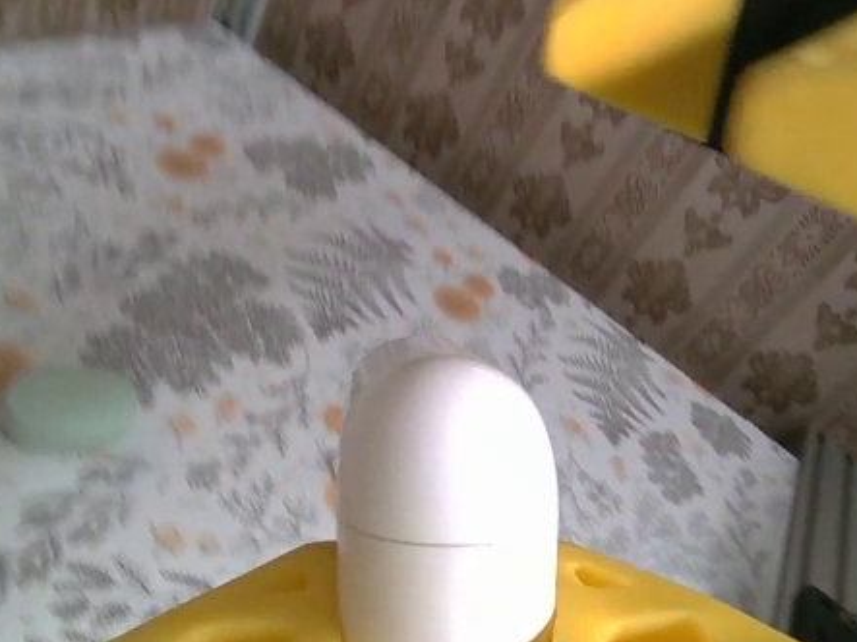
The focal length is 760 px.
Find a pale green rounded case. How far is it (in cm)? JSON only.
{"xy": [72, 410], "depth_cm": 35.9}
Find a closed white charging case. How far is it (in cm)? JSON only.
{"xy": [445, 501], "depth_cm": 6.3}
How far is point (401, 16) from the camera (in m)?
0.75
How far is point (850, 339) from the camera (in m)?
0.65
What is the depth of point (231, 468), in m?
0.40
